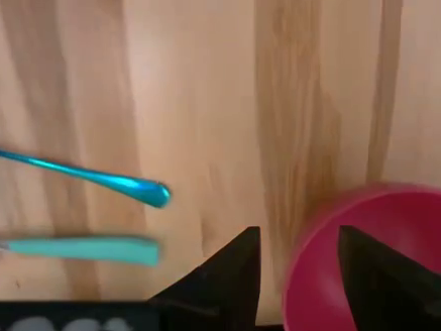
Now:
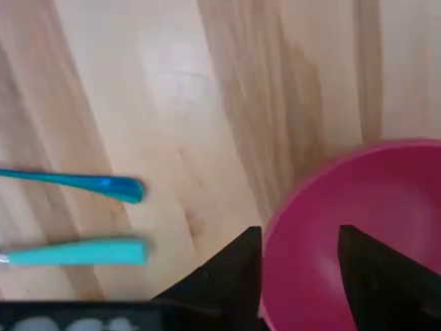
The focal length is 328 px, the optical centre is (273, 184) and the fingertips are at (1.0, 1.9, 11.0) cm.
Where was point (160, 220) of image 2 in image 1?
[177, 226]
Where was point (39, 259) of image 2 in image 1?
[42, 250]
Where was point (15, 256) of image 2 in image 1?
[16, 245]
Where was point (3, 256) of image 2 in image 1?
[2, 243]
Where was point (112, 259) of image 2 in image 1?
[121, 259]
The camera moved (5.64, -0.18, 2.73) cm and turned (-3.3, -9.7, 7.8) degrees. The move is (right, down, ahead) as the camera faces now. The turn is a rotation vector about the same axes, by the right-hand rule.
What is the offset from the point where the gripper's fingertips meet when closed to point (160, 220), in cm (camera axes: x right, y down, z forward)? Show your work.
Same point in image 1: (177, 226)
Lens distortion: small
Corrected for the turn = (177, 226) rotated by (3.3, 9.7, -7.8) degrees = (240, 214)
Parallax in x = 240 - 160 = 80 px
Pixels from centre = 240 - 273 = -33 px
Depth = (focal length * move right - pixels from centre * move ahead) / parallax = (328 * 5.64 - (-33) * 2.73) / 80 = (1849.92 - (-90.09)) / 80 = 1940.01 / 80 = 24.3 cm
Right of the camera = (x - centre x) * depth / focal length = (160 - 273) * 24.3 / 328 = -8.4 cm
Down from the camera = (y - centre y) * depth / focal length = (220 - 184) * 24.3 / 328 = 2.7 cm
From the fingertips = (right, down, depth) - fingertips = (-8.4, 2.7, 24.3) - (1.0, 1.9, 11.0) = (-9.4, 0.8, 13.3) cm
If I closed now, would that point be between the fingertips? no
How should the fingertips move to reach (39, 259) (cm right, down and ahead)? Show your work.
Same point in image 1: (42, 250)
Lens distortion: small
Corrected for the turn = (42, 250) rotated by (3.3, 9.7, -7.8) degrees = (127, 249)
Parallax in x = 127 - 39 = 88 px
Pixels from centre = 127 - 273 = -146 px
Depth = (focal length * move right - pixels from centre * move ahead) / parallax = (328 * 5.64 - (-146) * 2.73) / 88 = (1849.92 - (-398.58)) / 88 = 2248.5 / 88 = 25.6 cm
Right of the camera: about -18.5 cm
Down from the camera: about 6.0 cm
From the fingertips = (right, down, depth) - fingertips = (-18.5, 6.0, 25.6) - (1.0, 1.9, 11.0) = (-19.5, 4.1, 14.6) cm
If I closed now, would that point be between the fingertips? no
